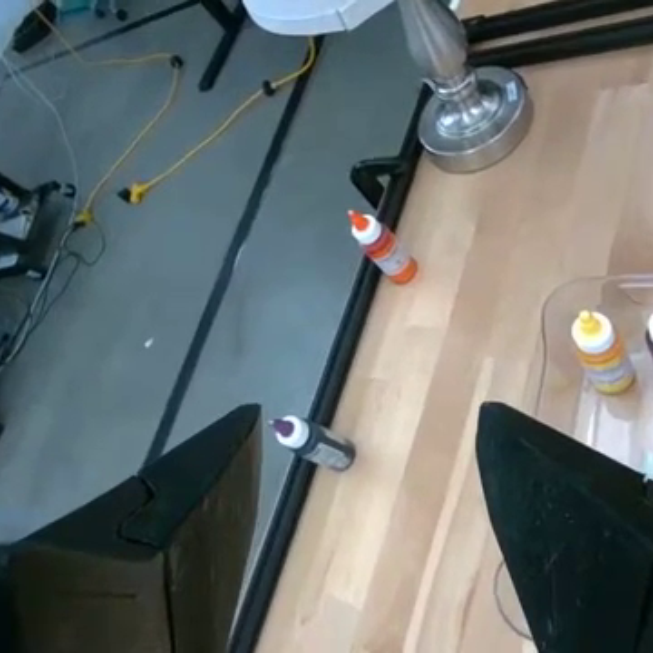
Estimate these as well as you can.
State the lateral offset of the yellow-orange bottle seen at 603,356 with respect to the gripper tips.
Just about 0.196 m right.
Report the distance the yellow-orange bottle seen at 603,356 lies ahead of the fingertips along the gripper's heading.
0.303 m or so.
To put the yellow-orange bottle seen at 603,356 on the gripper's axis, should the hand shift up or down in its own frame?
The gripper should go down.
